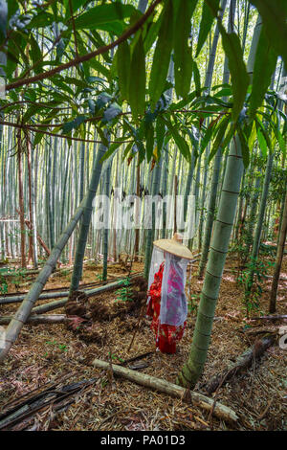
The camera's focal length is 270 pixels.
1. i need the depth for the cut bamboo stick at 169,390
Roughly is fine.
About 209cm.
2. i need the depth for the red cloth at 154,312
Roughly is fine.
About 289cm.
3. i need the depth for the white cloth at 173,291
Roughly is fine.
About 262cm.
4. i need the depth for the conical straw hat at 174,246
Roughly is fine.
About 261cm.
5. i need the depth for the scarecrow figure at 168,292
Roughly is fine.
About 260cm.
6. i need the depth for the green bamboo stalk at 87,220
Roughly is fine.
About 324cm.
